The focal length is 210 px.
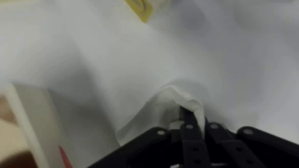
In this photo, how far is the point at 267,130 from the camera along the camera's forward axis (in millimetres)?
193

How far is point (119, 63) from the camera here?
0.552ft

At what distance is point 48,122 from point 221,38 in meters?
0.157

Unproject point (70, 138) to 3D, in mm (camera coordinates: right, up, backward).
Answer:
(-60, -41, -156)

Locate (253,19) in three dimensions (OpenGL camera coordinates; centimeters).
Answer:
(10.0, 6.2, -20.0)

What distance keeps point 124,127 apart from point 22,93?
0.080 meters

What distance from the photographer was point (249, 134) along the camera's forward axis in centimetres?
11.5

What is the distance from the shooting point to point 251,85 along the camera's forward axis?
19.3 cm

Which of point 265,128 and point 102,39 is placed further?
point 265,128

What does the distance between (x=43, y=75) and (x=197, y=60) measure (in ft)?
0.410

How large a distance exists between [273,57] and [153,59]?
4.77 inches

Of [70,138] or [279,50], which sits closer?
[70,138]

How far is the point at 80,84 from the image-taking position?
161 mm

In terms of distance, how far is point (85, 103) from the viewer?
0.526 ft

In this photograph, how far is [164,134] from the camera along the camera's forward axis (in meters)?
0.117

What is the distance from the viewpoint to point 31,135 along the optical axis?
9.9cm

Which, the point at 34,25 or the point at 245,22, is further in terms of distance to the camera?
the point at 245,22
